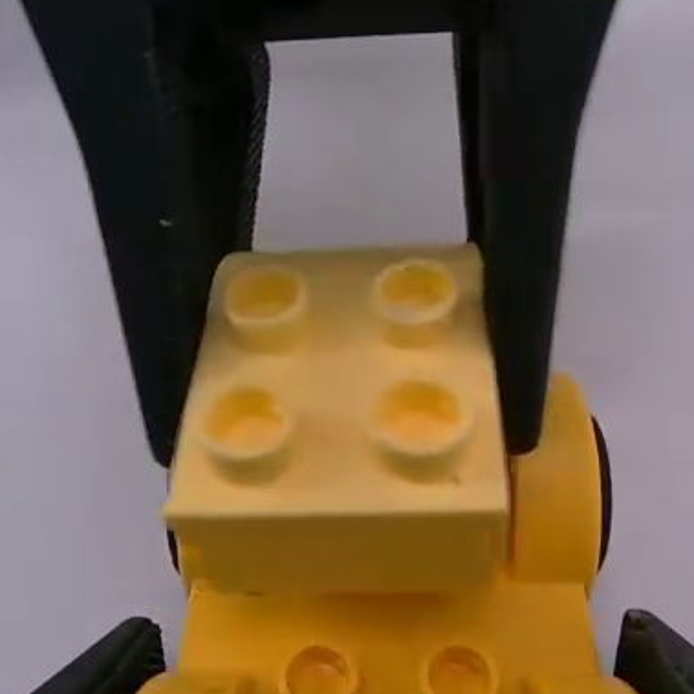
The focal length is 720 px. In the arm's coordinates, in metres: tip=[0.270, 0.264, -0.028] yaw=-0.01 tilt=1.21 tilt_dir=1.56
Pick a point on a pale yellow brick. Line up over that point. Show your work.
Pale yellow brick: at (345, 442)
Spot straight below the gripper: (386, 656)
Error right in the image ≈ -0.004 m
Error up in the image ≈ 0.007 m
Image right, in the arm's axes = (cos(yaw), sin(yaw)) = (cos(-0.01), sin(-0.01)) = (1.000, -0.010)
Image up, in the arm's axes = (-sin(yaw), cos(yaw)) = (0.010, 1.000)
Move = error right * image right + error up * image up = -0.004 * (1.000, -0.010) + 0.007 * (0.010, 1.000) = (-0.004, 0.007) m
New position = tip + move = (0.270, 0.264) + (-0.004, 0.007) = (0.266, 0.271) m
Distance to move = sqrt((-0.004)^2 + 0.007^2) = 0.008 m
Lined up already (within 0.02 m)? 0.008 < 0.02, so yes
